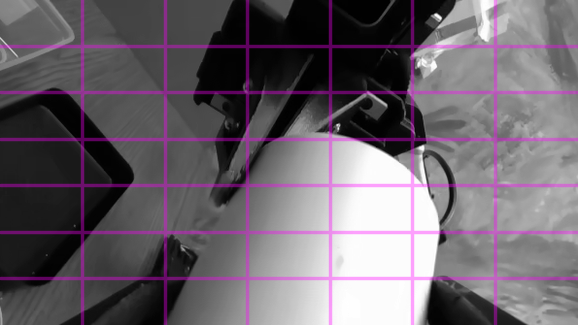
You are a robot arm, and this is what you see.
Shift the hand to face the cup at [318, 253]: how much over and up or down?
Right: 1 cm and up: 3 cm
